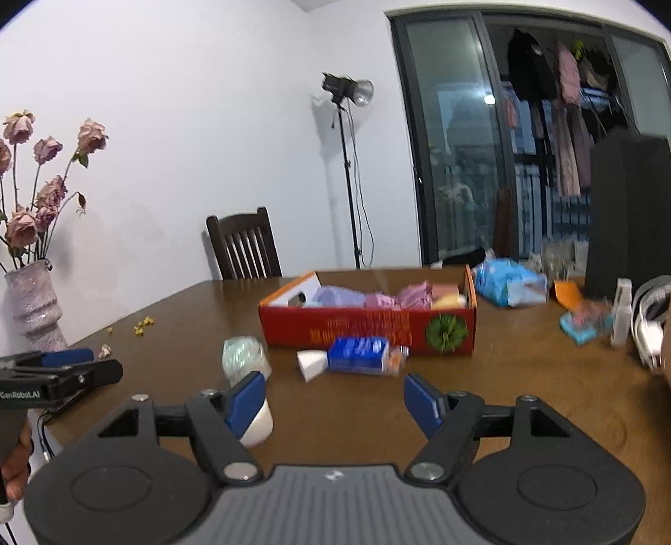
Operator: I'd like to know which is nearer the camera: point (247, 102) or point (484, 368).
Robot: In the depth comparison of point (247, 102) and point (484, 368), the closer one is point (484, 368).
Operator: I'd like to know which is nearer the camera: point (439, 410) or point (398, 74).
Robot: In the depth comparison of point (439, 410) and point (398, 74), the closer one is point (439, 410).
Operator: I'd like to know which is nearer the camera: point (261, 107) or point (564, 321).
Robot: In the depth comparison of point (261, 107) and point (564, 321), the closer one is point (564, 321).
Operator: Depth of point (154, 86) from the viewer? (Unit: cm)
Robot: The z-distance from the camera to point (154, 86) is 84.7 centimetres.
Operator: Judging from the image, how far is point (484, 368) from point (564, 321)? (Unit: cm)
Robot: Point (564, 321) lies at a distance from point (484, 368) of about 19.3 centimetres.
